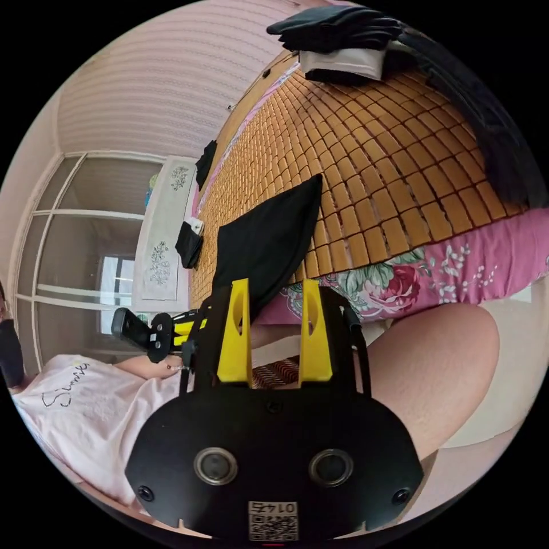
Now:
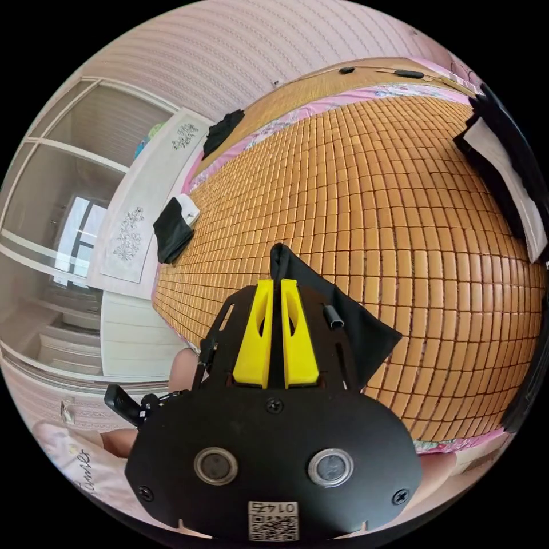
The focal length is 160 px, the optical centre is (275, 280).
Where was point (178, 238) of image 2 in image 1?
[193, 246]
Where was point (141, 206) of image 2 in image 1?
[163, 240]
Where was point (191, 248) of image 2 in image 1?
[204, 251]
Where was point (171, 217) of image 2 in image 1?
[185, 234]
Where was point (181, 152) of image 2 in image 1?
[181, 191]
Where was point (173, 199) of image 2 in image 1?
[184, 222]
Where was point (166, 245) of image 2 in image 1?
[186, 254]
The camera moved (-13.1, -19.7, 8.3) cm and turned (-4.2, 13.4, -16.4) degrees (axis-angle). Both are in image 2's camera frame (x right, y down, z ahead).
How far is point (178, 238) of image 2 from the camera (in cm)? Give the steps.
Same point in image 1: (193, 246)
Lens distortion: too large to triangulate
Depth by eye: about 51.2 cm
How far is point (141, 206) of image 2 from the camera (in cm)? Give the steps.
Same point in image 1: (163, 240)
Lens distortion: too large to triangulate
Depth by eye: about 74.7 cm
